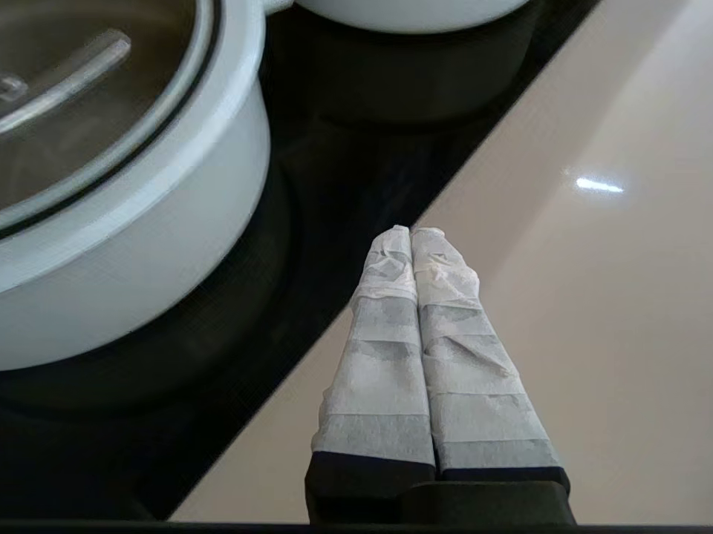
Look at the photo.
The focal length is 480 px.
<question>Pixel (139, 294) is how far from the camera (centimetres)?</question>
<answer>approx. 28.3 centimetres</answer>
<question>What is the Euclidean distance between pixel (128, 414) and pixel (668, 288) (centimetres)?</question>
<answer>approx. 37.4 centimetres</answer>
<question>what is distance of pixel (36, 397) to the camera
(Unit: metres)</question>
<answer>approx. 0.311 metres</answer>
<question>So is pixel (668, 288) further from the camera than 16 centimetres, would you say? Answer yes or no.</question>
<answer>yes</answer>
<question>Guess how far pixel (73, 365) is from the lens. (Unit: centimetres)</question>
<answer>approx. 32.0 centimetres</answer>
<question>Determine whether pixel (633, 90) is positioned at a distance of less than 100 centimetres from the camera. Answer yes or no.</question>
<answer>yes</answer>
